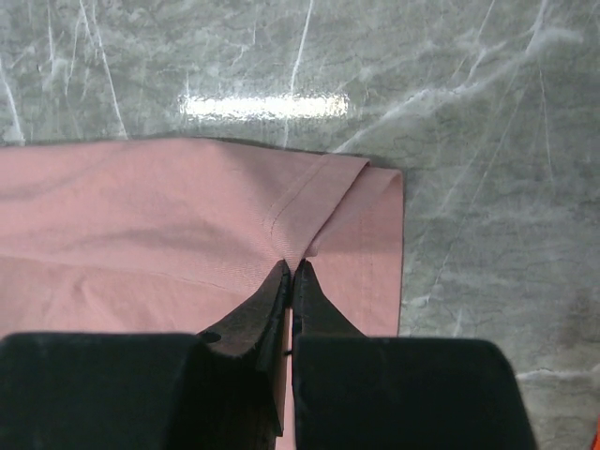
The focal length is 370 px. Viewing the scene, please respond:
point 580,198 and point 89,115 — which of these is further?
point 89,115

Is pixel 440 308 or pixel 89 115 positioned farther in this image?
pixel 89 115

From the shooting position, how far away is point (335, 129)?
223 mm

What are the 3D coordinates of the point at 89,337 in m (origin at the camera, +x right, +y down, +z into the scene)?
(-0.020, 0.011, 0.034)

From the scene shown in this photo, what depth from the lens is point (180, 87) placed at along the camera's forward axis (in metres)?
0.25

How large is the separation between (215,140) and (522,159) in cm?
18.6

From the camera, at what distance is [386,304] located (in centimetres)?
24.3

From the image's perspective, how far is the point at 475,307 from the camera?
0.23 m

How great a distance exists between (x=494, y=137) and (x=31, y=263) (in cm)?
40.1

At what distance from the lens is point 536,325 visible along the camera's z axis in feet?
0.71

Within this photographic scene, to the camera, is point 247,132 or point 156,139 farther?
point 156,139

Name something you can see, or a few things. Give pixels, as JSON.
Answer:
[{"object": "hemmed cloth", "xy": [309, 202]}]

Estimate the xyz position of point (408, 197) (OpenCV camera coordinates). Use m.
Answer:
(0.060, -0.016, 0.220)

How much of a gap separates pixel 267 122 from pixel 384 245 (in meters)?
0.11

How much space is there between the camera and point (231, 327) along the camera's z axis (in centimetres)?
8.1

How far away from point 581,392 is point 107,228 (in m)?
0.33

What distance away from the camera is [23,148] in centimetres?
30.4

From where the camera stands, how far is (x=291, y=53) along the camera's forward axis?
0.22 metres
